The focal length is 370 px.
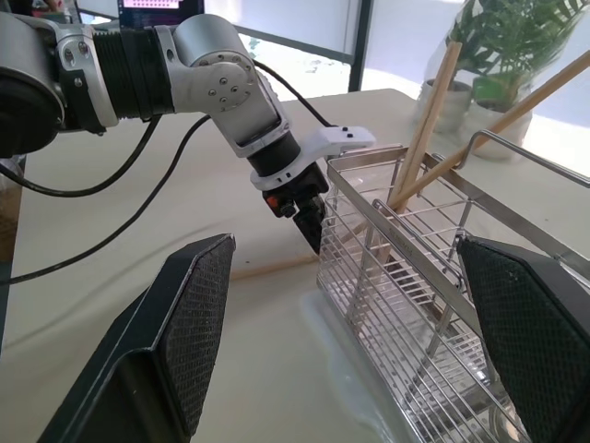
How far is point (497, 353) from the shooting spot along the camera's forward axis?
0.264ft

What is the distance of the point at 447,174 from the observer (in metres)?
0.268

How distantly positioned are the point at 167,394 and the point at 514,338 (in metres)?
0.068

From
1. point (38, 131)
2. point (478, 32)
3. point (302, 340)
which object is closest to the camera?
point (38, 131)

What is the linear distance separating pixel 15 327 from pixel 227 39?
305mm

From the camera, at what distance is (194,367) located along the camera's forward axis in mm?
70

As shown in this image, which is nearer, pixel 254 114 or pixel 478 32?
pixel 254 114

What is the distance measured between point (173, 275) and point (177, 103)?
22.4 centimetres

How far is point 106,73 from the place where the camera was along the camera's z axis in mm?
235

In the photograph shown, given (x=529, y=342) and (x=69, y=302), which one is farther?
(x=69, y=302)

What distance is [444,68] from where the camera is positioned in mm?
268

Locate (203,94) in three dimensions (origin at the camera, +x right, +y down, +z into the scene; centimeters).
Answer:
(-6.4, -9.4, 26.6)

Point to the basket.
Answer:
(434, 314)

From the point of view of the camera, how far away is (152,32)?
246mm

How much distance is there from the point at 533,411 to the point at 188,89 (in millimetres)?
260

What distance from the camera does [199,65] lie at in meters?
0.250

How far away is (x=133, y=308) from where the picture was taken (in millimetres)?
65

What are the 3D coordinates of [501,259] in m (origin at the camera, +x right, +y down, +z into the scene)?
(0.047, 0.008, 0.081)
